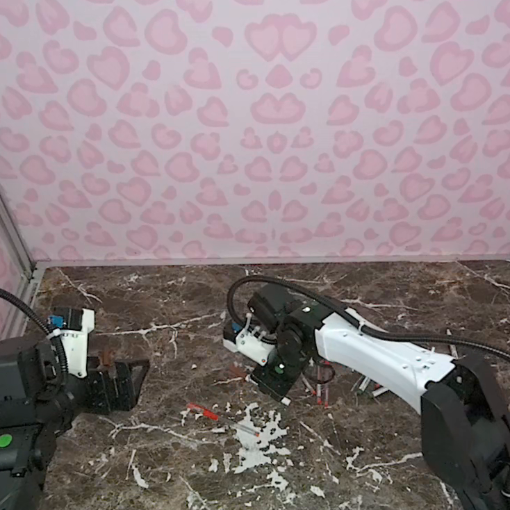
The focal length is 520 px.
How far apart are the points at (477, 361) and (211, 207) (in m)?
0.724
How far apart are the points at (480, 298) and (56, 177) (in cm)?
95.9
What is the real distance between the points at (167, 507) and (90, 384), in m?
0.310
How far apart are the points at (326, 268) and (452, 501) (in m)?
0.565
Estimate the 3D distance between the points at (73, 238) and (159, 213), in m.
0.222
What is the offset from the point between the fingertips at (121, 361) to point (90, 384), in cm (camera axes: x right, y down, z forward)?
-1.7, 1.9, -10.0
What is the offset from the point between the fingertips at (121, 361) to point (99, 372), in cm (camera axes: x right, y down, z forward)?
-0.1, 0.1, -11.2
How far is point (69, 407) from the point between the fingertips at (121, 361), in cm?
14.4
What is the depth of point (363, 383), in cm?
101.3
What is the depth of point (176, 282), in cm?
119.9
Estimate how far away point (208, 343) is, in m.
1.085
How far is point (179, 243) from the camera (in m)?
1.238
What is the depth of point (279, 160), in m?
1.063
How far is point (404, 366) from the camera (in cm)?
59.7
